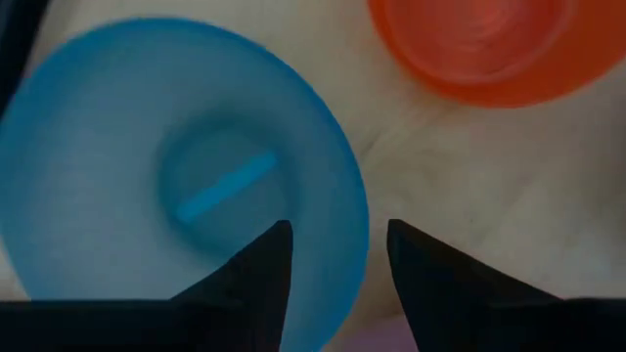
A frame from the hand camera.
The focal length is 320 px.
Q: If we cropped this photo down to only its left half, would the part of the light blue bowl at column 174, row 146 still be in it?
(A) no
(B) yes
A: B
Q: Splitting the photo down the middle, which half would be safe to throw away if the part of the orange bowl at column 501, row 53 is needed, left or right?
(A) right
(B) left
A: B
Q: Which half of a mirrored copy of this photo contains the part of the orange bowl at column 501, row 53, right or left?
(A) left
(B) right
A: A
